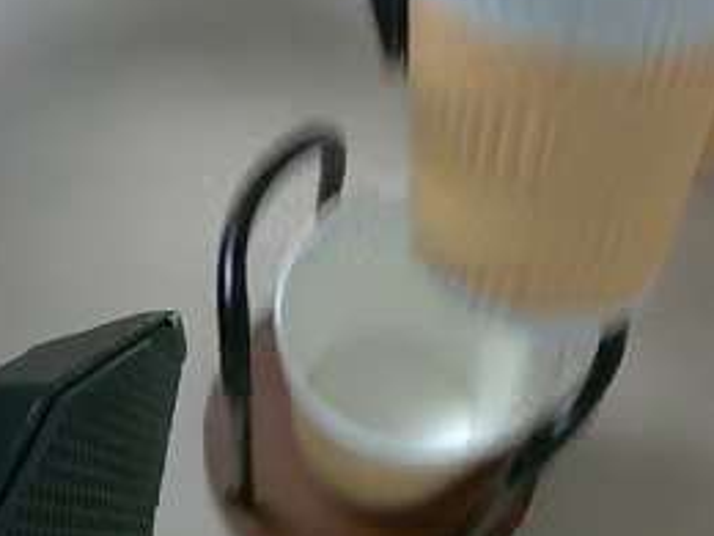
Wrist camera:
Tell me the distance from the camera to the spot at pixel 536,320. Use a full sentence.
Relative to the camera, the spot at pixel 536,320 sits at a depth of 22.5 centimetres.
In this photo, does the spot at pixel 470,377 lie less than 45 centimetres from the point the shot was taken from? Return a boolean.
true
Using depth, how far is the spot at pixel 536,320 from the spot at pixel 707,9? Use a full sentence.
A string stretched from the spot at pixel 536,320 to the spot at pixel 707,9 would measure 7.7 centimetres.
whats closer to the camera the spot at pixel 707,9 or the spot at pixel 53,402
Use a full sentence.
Between the spot at pixel 707,9 and the spot at pixel 53,402, the one more in the foreground is the spot at pixel 53,402.
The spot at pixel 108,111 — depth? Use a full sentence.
In this image, the depth of the spot at pixel 108,111 is roughly 38.1 centimetres.
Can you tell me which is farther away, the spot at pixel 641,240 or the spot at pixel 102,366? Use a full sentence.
Between the spot at pixel 641,240 and the spot at pixel 102,366, the one lying at greater depth is the spot at pixel 641,240.
